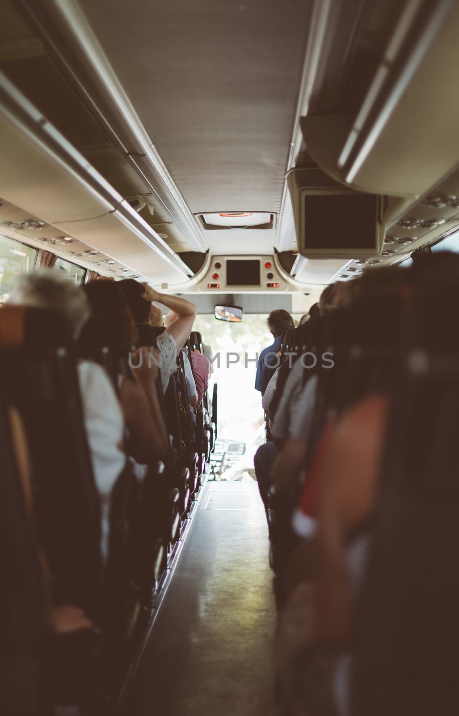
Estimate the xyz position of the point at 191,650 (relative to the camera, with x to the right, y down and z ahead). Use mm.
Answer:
(-211, 1605, 2541)

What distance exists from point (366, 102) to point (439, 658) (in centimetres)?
214

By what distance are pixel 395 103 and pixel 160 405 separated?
73.0 inches

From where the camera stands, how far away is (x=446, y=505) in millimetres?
1011

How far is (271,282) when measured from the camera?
8.07 metres

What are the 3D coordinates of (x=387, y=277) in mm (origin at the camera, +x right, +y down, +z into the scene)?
(521, -267, 1530)

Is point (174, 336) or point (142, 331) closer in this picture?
point (142, 331)

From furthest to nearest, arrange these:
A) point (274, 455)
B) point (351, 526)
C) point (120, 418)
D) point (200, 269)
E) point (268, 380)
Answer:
point (200, 269) > point (268, 380) > point (274, 455) > point (120, 418) > point (351, 526)

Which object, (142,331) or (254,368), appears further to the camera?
(254,368)

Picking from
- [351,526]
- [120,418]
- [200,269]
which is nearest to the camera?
[351,526]

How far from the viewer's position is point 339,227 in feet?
12.7

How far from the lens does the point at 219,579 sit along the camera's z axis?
3379 millimetres

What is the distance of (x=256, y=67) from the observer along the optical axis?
8.96 ft

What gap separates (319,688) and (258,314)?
7.25 m

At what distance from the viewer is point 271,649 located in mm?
2572

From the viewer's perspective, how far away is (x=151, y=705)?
2125 mm

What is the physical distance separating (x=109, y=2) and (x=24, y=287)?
1.50m

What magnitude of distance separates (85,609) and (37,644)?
239 mm

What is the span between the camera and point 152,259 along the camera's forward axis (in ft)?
19.6

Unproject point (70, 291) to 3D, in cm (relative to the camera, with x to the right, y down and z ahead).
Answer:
(-55, -23, 161)

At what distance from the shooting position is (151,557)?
7.26 feet

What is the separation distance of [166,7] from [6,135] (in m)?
0.97
